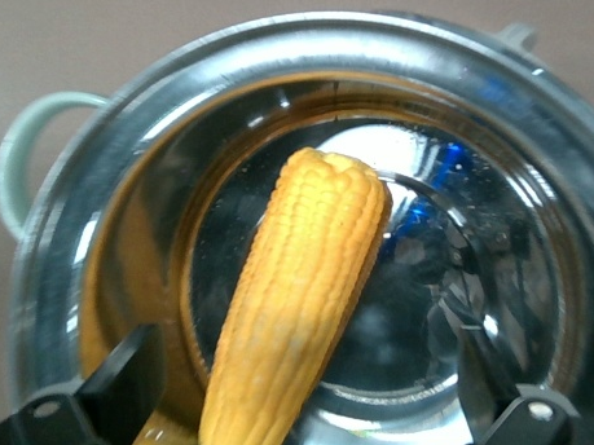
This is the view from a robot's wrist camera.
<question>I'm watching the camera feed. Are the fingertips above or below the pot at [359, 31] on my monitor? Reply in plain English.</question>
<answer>In the picture, the fingertips are below the pot at [359, 31].</answer>
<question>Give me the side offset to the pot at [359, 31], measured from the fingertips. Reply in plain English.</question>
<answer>It comes to 1.4 cm to the right.</answer>
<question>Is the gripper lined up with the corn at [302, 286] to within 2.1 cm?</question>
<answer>Yes.</answer>
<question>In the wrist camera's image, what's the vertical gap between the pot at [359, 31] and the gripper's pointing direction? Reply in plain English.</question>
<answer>Around 10.0 cm up, I think.</answer>
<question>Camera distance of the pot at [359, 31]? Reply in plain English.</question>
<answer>16.6 cm.</answer>
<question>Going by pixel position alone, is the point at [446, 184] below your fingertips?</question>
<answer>No.</answer>
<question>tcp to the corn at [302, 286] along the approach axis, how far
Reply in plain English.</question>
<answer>Around 2.8 cm to go.</answer>
